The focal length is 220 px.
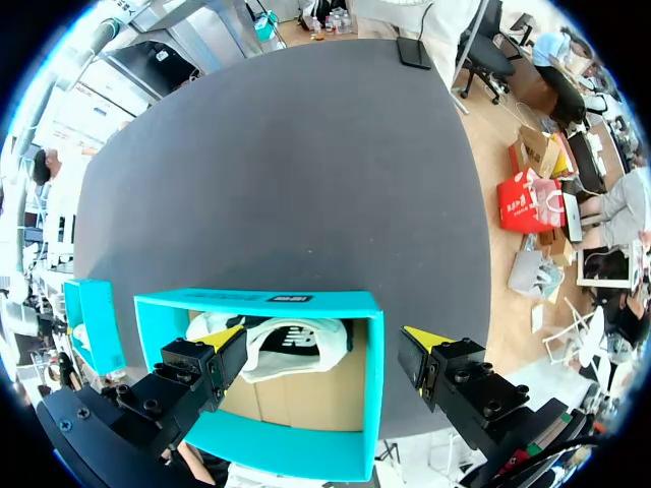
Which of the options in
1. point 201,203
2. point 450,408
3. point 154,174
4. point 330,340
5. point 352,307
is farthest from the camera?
point 154,174

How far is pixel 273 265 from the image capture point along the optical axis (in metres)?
0.357

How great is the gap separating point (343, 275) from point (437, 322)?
0.185 m

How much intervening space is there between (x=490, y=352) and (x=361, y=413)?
1204 mm

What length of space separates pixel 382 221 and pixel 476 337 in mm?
282

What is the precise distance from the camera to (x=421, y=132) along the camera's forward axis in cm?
33.7

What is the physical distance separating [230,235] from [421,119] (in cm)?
43.5

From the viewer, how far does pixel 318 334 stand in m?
0.234

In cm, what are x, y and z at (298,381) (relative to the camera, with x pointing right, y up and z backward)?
(-4.5, -23.8, -33.1)

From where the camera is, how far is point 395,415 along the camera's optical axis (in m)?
0.307

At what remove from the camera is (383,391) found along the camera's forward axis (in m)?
0.315

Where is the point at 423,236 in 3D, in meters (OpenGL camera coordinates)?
(0.164, 0.020, -0.327)

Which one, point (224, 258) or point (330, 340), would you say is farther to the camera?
point (224, 258)

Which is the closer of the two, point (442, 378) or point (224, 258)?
point (442, 378)

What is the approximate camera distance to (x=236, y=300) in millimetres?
261

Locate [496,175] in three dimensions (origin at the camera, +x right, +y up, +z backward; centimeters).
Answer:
(111.5, 47.3, -99.2)

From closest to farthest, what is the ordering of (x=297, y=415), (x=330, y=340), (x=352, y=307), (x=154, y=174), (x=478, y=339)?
(x=352, y=307) → (x=330, y=340) → (x=478, y=339) → (x=297, y=415) → (x=154, y=174)

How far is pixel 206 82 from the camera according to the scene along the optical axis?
16.85 inches

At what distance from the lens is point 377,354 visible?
7.54 inches

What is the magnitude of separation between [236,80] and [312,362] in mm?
658

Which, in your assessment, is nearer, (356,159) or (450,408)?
(450,408)

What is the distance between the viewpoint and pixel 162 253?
0.398 m

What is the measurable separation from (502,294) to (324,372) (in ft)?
4.125
